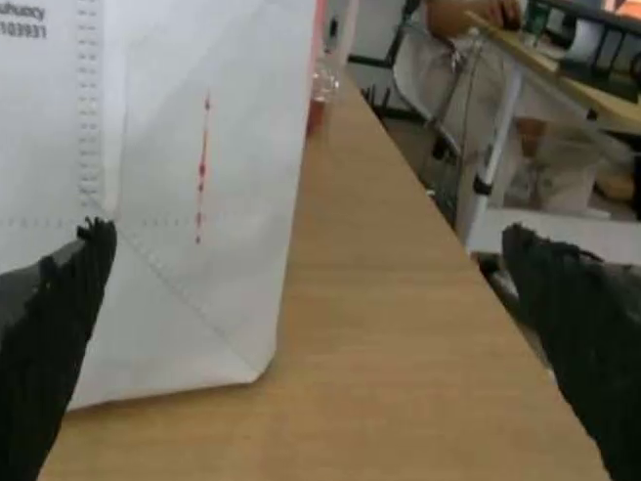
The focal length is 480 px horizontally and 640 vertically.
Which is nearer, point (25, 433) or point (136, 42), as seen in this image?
point (25, 433)

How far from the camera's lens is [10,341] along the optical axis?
3.01 inches

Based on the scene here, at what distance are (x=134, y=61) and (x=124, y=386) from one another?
5.25 inches

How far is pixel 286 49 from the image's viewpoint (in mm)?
225

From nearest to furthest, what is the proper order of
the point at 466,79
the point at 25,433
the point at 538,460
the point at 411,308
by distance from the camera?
the point at 25,433
the point at 538,460
the point at 411,308
the point at 466,79

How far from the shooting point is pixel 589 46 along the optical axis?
1.20 m

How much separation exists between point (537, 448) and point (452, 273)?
150 mm

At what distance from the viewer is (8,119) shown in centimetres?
18.6

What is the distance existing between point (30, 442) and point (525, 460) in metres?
0.30

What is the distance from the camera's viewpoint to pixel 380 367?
1.116ft

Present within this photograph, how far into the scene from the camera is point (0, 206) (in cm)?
19.5

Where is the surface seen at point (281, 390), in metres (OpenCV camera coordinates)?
(-0.025, 0.072, 0.303)

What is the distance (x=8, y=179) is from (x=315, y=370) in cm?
20.3

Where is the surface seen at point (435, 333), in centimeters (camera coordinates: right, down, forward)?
(8.8, 5.4, 37.8)

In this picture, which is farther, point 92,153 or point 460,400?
point 460,400

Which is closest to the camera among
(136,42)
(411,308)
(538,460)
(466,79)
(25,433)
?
(25,433)

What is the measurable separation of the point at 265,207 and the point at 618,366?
18.1 centimetres

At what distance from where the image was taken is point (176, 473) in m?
0.25

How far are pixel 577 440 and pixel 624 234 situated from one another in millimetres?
1601

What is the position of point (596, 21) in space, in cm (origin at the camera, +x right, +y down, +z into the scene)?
(59.7, -35.9, 108.7)

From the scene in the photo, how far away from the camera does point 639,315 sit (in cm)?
9.2

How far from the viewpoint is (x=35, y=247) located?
0.674 ft

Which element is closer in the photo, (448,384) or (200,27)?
(200,27)
